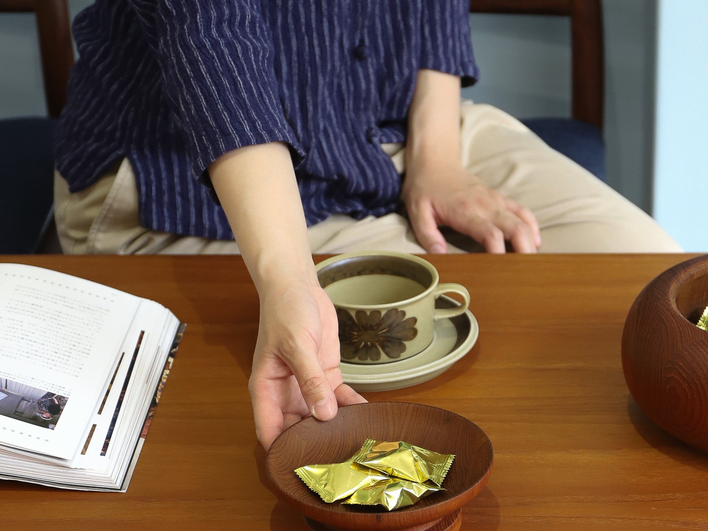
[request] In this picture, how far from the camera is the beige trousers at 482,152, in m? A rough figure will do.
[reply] 2.28 m or so.
